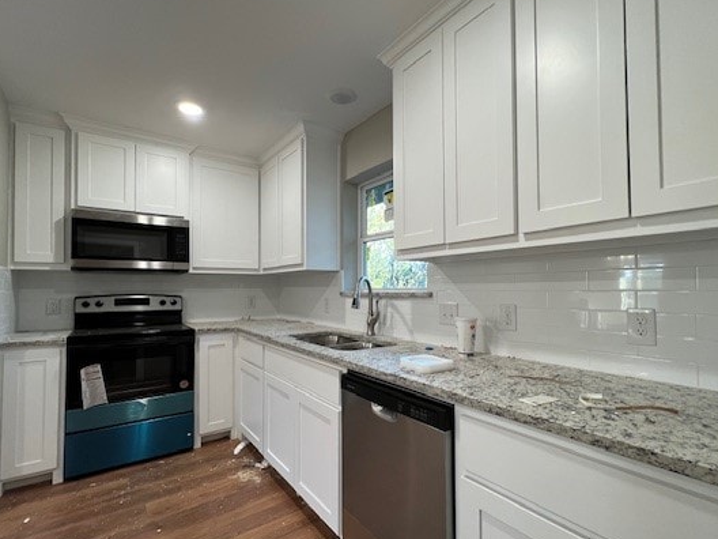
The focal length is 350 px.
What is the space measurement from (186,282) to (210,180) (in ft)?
3.05

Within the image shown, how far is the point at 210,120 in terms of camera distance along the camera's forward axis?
8.36 feet

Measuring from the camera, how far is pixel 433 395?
111 cm

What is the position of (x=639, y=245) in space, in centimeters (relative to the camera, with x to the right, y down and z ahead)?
(96, -8, 121)

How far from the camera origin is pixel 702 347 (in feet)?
3.49

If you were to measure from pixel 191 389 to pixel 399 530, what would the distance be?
1994 mm

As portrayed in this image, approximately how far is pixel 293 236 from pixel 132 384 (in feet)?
5.03

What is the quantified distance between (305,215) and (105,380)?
68.3 inches

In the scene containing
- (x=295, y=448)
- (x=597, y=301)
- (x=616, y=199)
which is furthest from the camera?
(x=295, y=448)

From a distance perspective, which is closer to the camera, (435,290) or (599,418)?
(599,418)

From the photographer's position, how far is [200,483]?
7.09 ft

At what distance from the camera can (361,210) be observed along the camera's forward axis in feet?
9.26

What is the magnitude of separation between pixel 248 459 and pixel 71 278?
6.38 ft

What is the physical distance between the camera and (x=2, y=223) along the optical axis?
2.20 m

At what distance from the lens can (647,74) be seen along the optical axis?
37.7 inches

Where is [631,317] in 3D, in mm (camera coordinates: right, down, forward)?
(942, 170, 1210)

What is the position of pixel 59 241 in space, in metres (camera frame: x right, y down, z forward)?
(-2.09, -0.19, 2.49)

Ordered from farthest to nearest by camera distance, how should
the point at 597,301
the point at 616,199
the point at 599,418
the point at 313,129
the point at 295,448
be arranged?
the point at 313,129, the point at 295,448, the point at 597,301, the point at 616,199, the point at 599,418

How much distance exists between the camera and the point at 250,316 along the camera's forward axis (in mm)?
3529

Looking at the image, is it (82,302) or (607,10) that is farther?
(82,302)

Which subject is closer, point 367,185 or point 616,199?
point 616,199

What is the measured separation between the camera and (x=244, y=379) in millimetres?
2692

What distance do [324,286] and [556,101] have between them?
2.11 m
